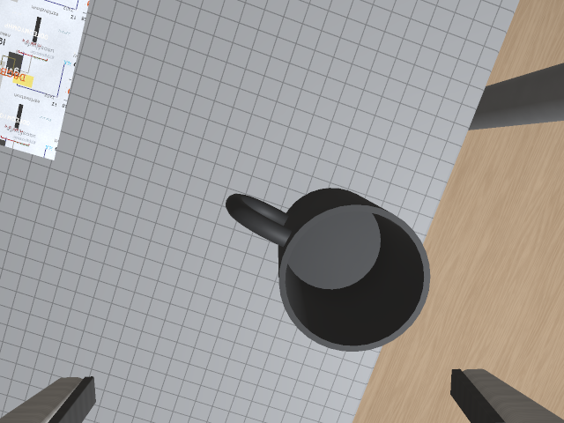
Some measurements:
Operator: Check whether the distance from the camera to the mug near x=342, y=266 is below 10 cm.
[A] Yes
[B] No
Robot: [B]
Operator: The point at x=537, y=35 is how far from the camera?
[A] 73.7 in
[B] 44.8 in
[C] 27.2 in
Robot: [B]
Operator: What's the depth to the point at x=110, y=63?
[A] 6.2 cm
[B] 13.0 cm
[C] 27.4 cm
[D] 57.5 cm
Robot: [C]
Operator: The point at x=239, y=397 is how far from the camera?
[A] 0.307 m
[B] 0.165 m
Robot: [A]
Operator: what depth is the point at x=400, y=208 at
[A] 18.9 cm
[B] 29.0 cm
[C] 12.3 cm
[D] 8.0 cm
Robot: [B]
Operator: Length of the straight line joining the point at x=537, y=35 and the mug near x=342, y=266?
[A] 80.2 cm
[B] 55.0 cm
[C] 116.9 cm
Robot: [C]
